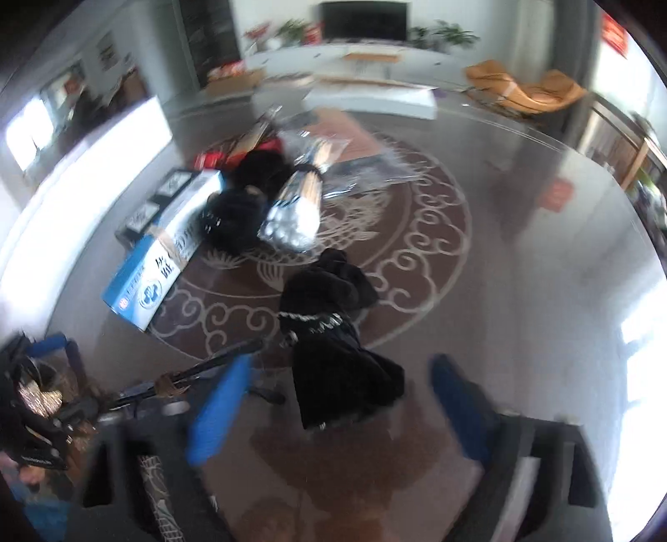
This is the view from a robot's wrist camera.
Prompt: Tell me how far into the scene point 330,245 sits, measured from the camera. No need to be exact. Tell me briefly.
Response: Close to 198 millimetres.

Prompt: Depth-wise, point 234,480 or point 391,76: which comes first? Answer in a sentence.
Response: Point 234,480 is closest.

Prompt: Assess if point 422,304 is at a larger distance from the camera than the black pouch @ 334,333. (yes/no)
Response: Yes

